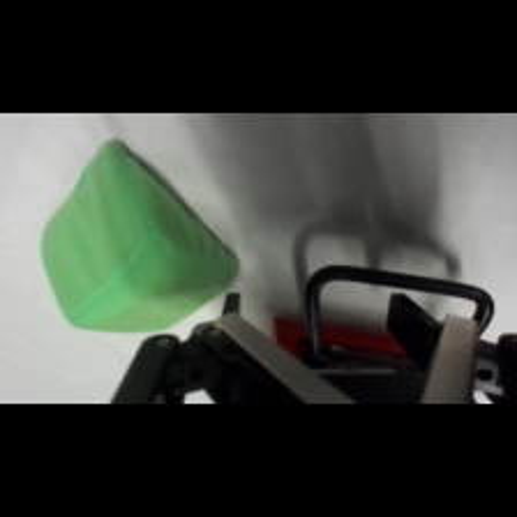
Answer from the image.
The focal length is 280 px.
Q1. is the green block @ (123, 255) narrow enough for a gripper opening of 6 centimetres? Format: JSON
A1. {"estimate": false}

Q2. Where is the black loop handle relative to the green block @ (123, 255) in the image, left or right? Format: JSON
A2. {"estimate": "right"}

